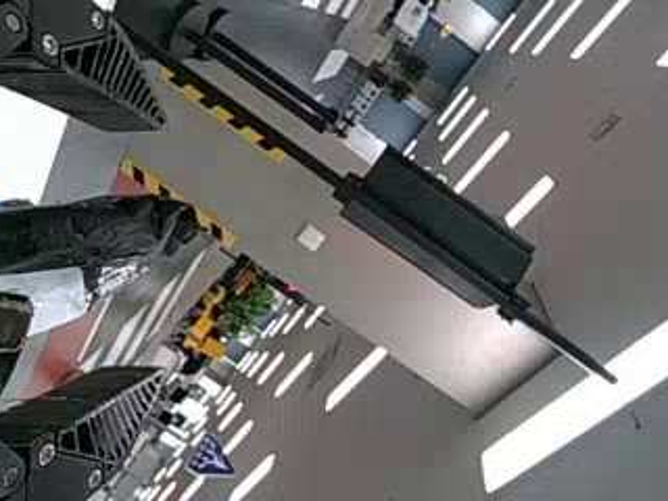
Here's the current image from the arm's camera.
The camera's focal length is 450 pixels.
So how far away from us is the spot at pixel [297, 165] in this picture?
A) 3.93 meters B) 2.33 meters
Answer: B
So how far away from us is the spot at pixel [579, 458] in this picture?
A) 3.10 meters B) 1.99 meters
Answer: B
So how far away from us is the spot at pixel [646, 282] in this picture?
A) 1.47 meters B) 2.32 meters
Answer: B
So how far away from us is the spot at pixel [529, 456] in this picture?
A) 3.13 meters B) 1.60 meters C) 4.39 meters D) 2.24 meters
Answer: D
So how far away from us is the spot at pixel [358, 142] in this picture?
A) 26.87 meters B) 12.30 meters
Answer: B
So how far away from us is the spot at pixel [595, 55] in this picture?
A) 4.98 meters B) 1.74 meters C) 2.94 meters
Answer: A
